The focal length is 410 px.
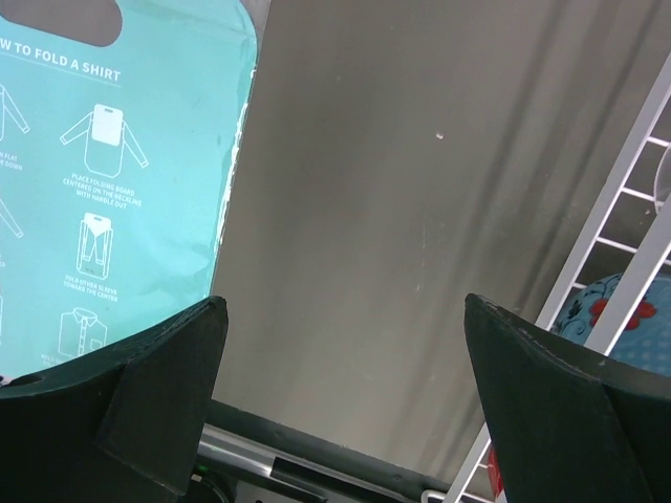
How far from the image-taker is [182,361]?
11.1cm

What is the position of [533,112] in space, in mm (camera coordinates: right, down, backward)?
(109, -79, -231)

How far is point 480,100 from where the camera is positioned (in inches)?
9.16

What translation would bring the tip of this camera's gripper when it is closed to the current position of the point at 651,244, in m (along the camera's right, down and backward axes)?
(0.116, -0.022, -0.003)

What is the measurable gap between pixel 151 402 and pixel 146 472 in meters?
0.01

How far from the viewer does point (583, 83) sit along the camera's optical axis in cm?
22.5

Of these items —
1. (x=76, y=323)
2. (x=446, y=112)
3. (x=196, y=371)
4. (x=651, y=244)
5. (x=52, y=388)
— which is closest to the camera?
(x=52, y=388)

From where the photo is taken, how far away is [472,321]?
13.9 cm

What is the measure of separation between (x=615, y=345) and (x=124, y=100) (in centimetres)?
30.5

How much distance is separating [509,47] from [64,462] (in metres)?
0.26

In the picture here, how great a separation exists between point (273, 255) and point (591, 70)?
0.21 metres

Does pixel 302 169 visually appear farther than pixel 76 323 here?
No

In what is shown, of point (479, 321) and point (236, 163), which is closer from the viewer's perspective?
point (479, 321)

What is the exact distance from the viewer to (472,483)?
0.30m

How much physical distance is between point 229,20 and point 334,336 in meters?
0.21

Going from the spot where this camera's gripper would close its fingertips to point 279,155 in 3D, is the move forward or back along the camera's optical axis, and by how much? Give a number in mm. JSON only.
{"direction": "forward", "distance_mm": 104}

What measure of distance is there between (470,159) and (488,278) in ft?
0.24

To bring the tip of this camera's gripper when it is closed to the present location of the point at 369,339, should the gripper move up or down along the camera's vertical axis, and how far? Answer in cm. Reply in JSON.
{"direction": "down", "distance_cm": 3.9}

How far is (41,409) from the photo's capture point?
0.06 meters

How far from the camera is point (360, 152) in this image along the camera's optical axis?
24.7 centimetres

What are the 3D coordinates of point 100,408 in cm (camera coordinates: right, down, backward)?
(-4.5, 2.9, -7.5)

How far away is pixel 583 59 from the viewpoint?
22.2cm

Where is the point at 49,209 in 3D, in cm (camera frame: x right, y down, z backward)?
(-19.9, -3.0, -27.7)

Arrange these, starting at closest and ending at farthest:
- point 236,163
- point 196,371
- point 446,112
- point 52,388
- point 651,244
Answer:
point 52,388 < point 196,371 < point 651,244 < point 446,112 < point 236,163

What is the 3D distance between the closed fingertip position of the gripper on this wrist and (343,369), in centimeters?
14.9

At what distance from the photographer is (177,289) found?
282mm

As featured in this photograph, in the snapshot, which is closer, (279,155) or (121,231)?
(279,155)
